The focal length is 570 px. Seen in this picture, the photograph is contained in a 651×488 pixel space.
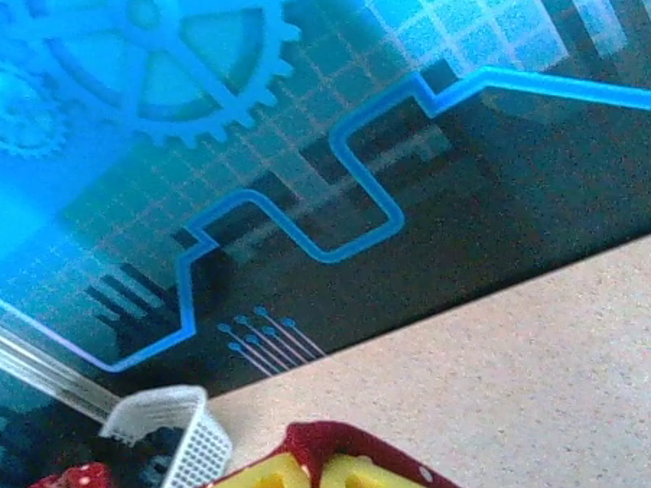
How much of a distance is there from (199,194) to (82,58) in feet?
0.610

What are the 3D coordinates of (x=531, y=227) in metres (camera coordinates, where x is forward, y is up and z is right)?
(0.634, 0.018, 0.229)

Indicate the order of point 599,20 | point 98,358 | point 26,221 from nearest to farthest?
point 599,20, point 26,221, point 98,358

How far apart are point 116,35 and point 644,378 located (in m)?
0.587

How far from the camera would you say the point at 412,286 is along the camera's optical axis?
2.356 feet

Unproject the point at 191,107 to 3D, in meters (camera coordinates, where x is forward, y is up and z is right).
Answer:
(0.584, 0.140, -0.138)

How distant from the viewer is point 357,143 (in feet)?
1.934

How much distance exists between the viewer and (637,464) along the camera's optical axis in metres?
0.471

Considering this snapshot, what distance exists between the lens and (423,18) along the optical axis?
19.65 inches

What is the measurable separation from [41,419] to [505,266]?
0.768 m

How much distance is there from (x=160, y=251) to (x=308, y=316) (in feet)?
0.711

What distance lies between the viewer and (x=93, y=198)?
681mm

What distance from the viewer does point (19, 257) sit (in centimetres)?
76.9

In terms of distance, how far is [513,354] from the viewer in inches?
24.57

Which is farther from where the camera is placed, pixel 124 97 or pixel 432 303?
pixel 432 303

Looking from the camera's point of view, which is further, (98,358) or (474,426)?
(98,358)

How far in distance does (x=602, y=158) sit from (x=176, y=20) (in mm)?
430

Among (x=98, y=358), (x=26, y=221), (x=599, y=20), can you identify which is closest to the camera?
(x=599, y=20)

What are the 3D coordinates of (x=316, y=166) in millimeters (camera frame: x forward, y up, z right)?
(615, 82, -10)

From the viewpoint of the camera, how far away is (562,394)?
0.555 meters

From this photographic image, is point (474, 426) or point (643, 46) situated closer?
point (643, 46)

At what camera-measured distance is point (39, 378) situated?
3.009 ft

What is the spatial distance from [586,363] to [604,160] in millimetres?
201
